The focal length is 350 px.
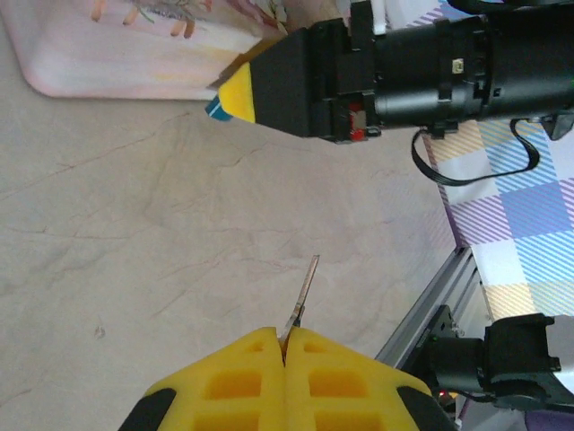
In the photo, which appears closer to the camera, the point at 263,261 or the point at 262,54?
the point at 262,54

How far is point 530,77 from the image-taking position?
0.169 metres

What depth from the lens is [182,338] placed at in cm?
22.4

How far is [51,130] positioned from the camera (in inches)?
7.64

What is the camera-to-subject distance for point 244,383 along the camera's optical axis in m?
0.072

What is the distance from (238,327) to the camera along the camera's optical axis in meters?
0.257

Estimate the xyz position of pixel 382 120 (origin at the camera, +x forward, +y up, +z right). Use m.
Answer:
(0.198, 0.054, 0.057)

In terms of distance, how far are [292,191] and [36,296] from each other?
0.712 ft

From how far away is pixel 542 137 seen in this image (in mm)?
577

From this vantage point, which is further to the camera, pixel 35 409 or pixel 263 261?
pixel 263 261

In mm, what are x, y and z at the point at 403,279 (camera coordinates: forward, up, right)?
(457, -82, 158)

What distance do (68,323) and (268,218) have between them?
166 mm

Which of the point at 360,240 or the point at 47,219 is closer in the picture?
the point at 47,219

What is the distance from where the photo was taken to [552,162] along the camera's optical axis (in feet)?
1.891

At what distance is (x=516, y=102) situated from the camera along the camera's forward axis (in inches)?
6.97

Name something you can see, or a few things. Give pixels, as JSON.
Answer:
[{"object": "thin silver metal key", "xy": [303, 296]}]

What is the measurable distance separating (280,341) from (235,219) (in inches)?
7.84

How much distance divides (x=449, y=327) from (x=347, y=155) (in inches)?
11.88
